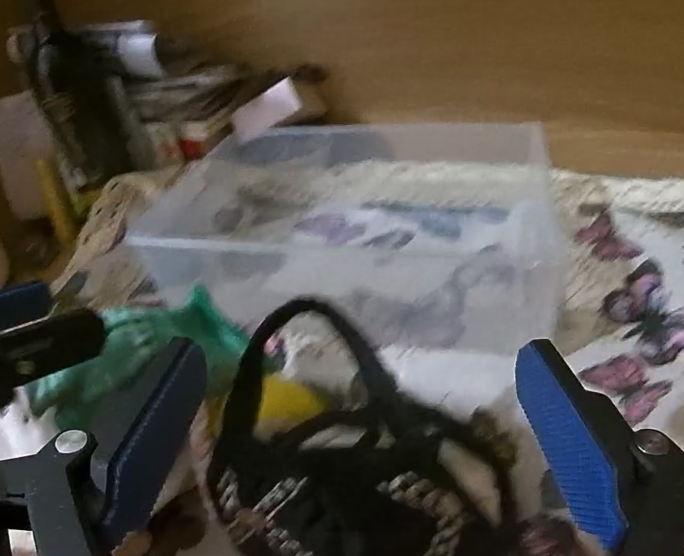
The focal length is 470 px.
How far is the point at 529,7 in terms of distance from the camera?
358 millimetres

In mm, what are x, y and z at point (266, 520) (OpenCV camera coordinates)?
(-22, 70, 122)

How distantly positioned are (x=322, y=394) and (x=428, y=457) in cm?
13.2

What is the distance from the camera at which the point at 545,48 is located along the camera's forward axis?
1.234 feet

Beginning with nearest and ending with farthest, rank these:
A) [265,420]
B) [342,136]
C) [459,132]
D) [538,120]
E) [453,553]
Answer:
[453,553], [265,420], [459,132], [342,136], [538,120]

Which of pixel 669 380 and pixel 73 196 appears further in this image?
pixel 73 196

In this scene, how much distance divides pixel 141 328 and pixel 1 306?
0.072m

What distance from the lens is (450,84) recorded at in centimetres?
43.0

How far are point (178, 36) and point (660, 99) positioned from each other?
533 millimetres

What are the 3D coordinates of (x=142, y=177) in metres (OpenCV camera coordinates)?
(-0.180, -0.086, 0.388)

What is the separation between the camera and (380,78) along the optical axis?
0.446 meters

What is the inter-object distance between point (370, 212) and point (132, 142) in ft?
0.806

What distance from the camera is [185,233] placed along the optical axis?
0.334 metres

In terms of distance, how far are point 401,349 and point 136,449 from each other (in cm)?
20.9

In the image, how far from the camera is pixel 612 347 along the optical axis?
0.787ft

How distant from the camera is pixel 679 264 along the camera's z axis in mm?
258

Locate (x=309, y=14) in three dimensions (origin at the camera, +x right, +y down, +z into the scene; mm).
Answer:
(-35, -265, 423)

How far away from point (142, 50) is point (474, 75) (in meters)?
0.318

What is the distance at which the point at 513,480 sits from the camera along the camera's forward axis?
19.2cm

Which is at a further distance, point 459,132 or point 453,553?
point 459,132

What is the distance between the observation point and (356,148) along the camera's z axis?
1.224ft

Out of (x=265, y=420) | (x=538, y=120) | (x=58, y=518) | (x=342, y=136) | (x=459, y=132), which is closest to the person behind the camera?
(x=58, y=518)
